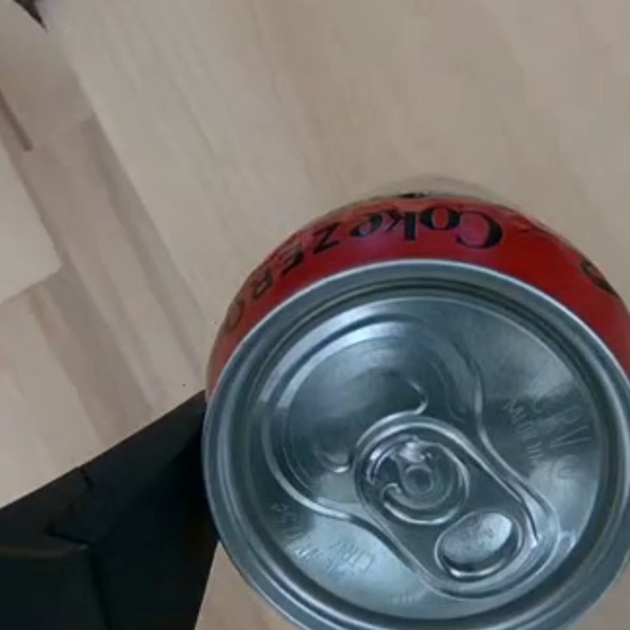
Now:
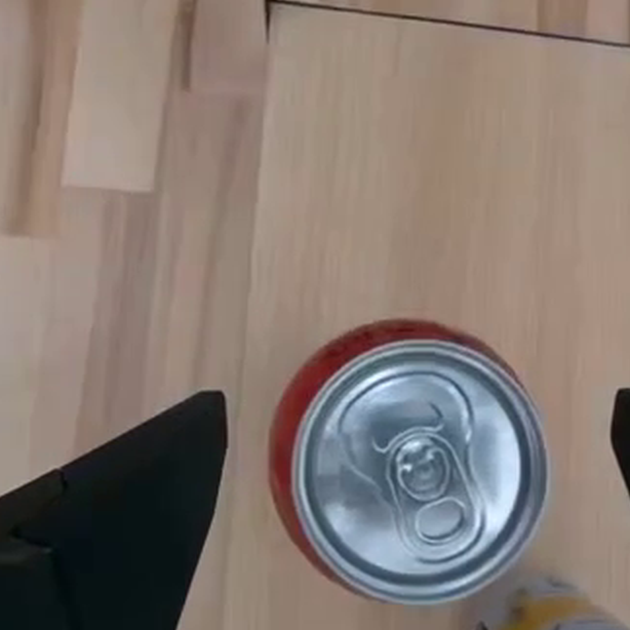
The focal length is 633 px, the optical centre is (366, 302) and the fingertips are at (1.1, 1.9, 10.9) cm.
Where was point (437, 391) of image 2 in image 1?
[402, 346]
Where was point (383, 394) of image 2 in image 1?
[319, 375]
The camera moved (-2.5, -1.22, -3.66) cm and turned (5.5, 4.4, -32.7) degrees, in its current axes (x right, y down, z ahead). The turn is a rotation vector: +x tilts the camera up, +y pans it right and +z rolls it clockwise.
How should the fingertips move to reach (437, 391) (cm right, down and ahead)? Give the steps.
Match in image 1: (402, 346)
Lens distortion: small
With the camera's turn undone = (402, 346) rotated by (-5.5, -4.4, 32.7) degrees = (309, 404)
Shift in x = 309 - 437 = -128 px
Pixels from centre = 309 - 366 = -57 px
Depth = (focal length · move right - pixels from centre · move ahead) / shift = (633 · (-2.5) - (-57) · (-3.66)) / (-128) = (-1582.5 - 208.62) / (-128) = -1791.12 / (-128) = 14.0 cm
Right of the camera = (x - centre x) · depth / focal length = (437 - 366) · 14.0 / 633 = 1.6 cm
Down from the camera = (y - centre y) · depth / focal length = (391 - 302) · 14.0 / 633 = 2.0 cm
Offset = (right, down, depth) - fingertips = (1.6, 2.0, 14.0) - (1.1, 1.9, 10.9) = (0.5, 0.1, 3.1) cm
Is that point where the fingertips would close? no
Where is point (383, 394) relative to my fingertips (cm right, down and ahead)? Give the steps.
Match in image 1: (319, 375)
Lens distortion: small
With the camera's turn undone = (319, 375) rotated by (-5.5, -4.4, 32.7) degrees = (221, 383)
Shift in x = 221 - 383 = -162 px
Pixels from centre = 221 - 366 = -145 px
Depth = (focal length · move right - pixels from centre · move ahead) / shift = (633 · (-2.5) - (-145) · (-3.66)) / (-162) = (-1582.5 - 530.7) / (-162) = -2113.2 / (-162) = 13.0 cm
Right of the camera = (x - centre x) · depth / focal length = (383 - 366) · 13.0 / 633 = 0.3 cm
Down from the camera = (y - centre y) · depth / focal length = (394 - 302) · 13.0 / 633 = 1.9 cm
Offset = (right, down, depth) - fingertips = (0.3, 1.9, 13.0) - (1.1, 1.9, 10.9) = (-0.8, 0.0, 2.1) cm
Is that point where the fingertips would close? no
